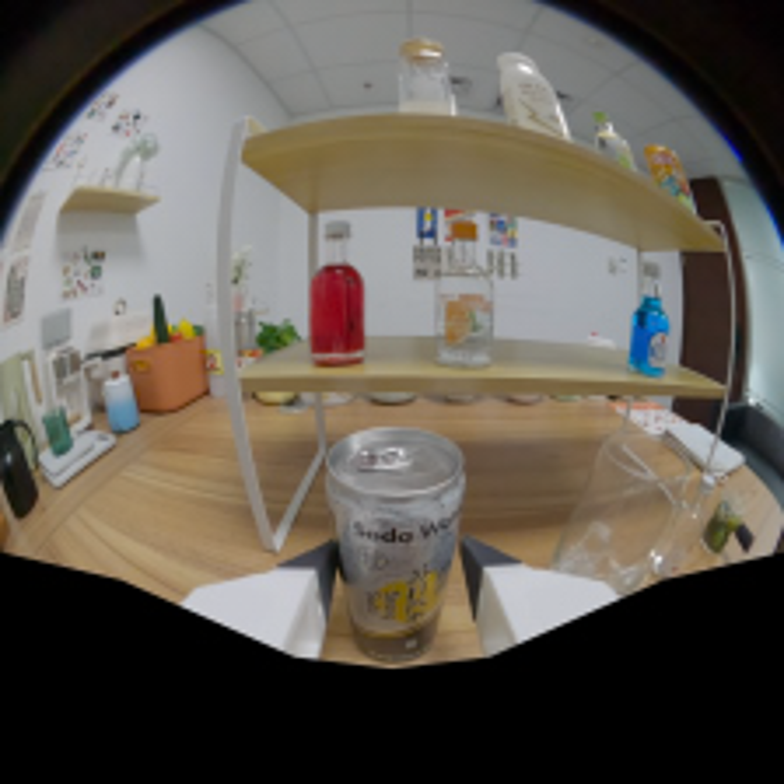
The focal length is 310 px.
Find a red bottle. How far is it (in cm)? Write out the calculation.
Location: (337, 288)
Edges: (313, 294), (362, 294)
Apparent size = 362 - 313 = 49 px
True size ≈ 3.2 cm
Distance = focal length * true size / apparent size = 310 * 3.2 / 49 = 20.2 cm
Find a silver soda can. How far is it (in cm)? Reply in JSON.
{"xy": [397, 495], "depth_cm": 9.4}
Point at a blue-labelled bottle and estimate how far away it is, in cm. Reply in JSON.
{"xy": [649, 323], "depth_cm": 17.7}
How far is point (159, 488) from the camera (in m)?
0.29
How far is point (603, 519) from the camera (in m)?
0.12
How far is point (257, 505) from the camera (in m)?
0.21
